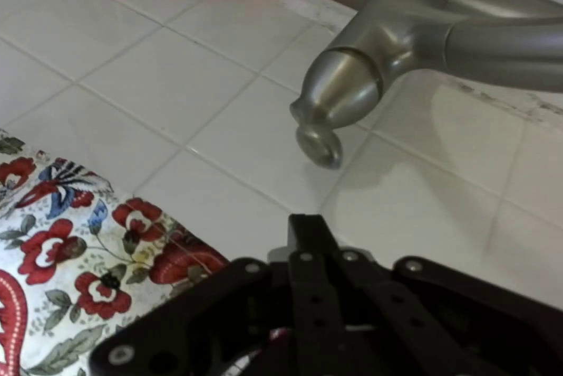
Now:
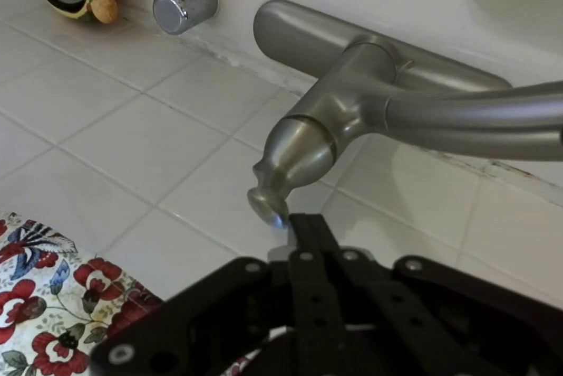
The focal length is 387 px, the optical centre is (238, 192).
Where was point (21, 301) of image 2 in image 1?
[60, 240]
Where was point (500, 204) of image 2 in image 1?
[545, 150]
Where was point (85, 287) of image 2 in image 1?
[125, 228]
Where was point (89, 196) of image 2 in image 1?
[114, 136]
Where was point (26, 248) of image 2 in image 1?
[59, 187]
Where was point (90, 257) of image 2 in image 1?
[128, 197]
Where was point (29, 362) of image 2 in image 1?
[73, 301]
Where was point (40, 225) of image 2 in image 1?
[72, 163]
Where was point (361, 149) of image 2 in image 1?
[398, 89]
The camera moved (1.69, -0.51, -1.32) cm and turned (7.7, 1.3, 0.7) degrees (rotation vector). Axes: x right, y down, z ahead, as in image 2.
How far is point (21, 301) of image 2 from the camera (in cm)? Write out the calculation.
In image 1: (60, 240)
Lens distortion: small
Without the rotation = (60, 240) rotated by (-7.7, -1.3, -0.7) degrees = (45, 297)
Shift in x = 45 − 21 = 24 px
Pixels from centre = 45 − 238 = -193 px
Depth = (focal length × move right − pixels from centre × move ahead) ÷ shift = (387 × 1.69 − (-193) × (-1.32)) ÷ 24 = (654.03 − 254.76) ÷ 24 = 399.27 ÷ 24 = 16.6 cm
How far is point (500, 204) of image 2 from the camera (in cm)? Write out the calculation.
In image 1: (545, 150)
Lens distortion: small
Without the rotation = (545, 150) rotated by (-7.7, -1.3, -0.7) degrees = (529, 199)
Shift in x = 529 − 500 = 29 px
Pixels from centre = 529 − 238 = 291 px
Depth = (focal length × move right − pixels from centre × move ahead) ÷ shift = (387 × 1.69 − 291 × (-1.32)) ÷ 29 = (654.03 − (-384.12)) ÷ 29 = 1038.15 ÷ 29 = 35.8 cm
